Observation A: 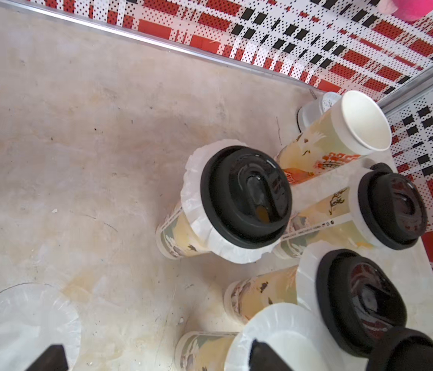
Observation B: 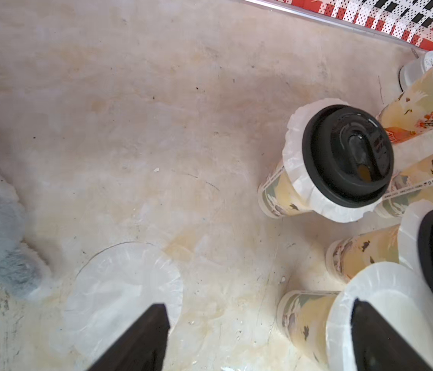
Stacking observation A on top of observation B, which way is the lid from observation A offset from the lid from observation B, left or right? left
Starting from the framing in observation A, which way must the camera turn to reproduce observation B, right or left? left
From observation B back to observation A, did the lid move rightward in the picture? no
